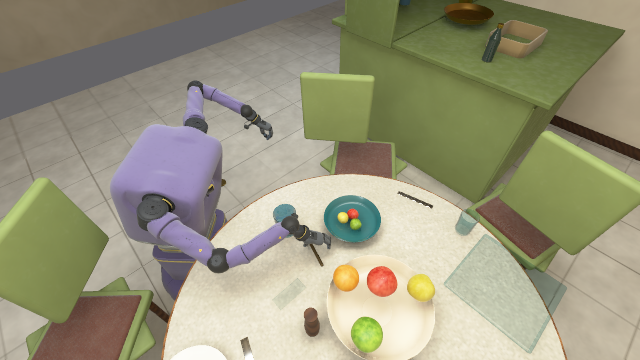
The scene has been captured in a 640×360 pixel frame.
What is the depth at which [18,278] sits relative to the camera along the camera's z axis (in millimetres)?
1014

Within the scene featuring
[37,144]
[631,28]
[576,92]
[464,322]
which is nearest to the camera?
[464,322]

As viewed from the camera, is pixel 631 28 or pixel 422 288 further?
pixel 631 28

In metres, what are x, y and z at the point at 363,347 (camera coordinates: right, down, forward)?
(0.135, 0.518, 0.932)

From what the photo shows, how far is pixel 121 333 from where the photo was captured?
1.346 m

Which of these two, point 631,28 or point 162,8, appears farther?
point 162,8

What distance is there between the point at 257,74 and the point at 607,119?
3.636 meters

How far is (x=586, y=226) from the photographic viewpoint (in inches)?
48.75

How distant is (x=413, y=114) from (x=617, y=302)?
5.786ft

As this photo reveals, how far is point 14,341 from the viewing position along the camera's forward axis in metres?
1.786

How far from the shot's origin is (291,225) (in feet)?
3.698

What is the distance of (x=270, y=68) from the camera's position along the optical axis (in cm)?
391.6

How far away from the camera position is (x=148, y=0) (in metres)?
4.640

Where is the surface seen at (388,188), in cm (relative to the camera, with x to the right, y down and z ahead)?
(35.2, 4.4, 154.7)

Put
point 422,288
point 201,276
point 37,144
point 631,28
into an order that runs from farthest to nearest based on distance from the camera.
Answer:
1. point 37,144
2. point 631,28
3. point 201,276
4. point 422,288

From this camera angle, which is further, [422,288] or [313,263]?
[313,263]

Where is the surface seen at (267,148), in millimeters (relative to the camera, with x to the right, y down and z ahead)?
(-502, -301, 2881)

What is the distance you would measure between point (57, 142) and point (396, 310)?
356.4 centimetres

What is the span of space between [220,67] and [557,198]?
386.9 cm

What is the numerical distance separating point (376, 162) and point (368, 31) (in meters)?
0.980

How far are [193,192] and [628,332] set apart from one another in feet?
8.226

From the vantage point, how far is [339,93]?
1.640 m

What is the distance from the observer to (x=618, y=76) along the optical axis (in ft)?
8.171
